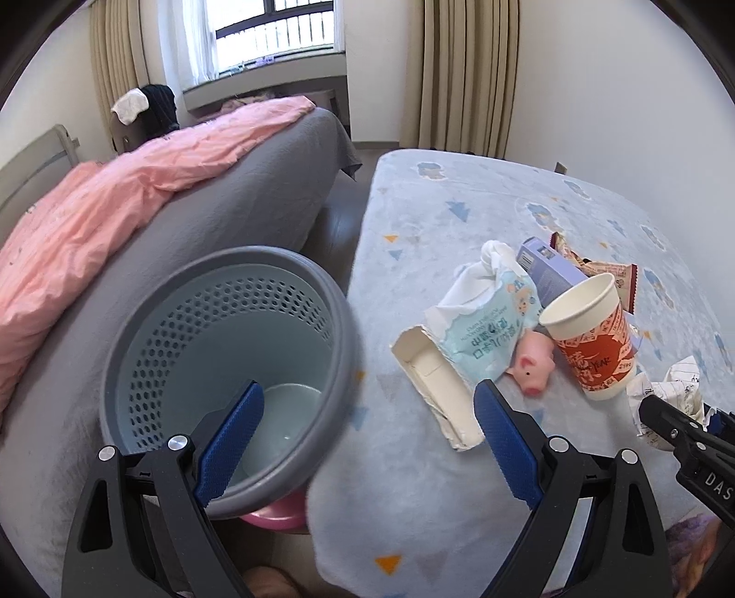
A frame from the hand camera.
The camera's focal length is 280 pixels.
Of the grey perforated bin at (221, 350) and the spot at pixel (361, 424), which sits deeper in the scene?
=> I'd go with the grey perforated bin at (221, 350).
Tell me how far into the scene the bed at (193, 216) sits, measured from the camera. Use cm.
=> Looks like 36 cm.
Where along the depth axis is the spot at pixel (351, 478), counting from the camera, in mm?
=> It's 158 mm away.
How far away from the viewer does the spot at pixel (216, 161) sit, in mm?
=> It's 443 mm away.
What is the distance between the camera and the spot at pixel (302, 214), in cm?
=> Maybe 68 cm.
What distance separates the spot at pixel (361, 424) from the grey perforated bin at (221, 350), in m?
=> They're about 0.26 m apart.
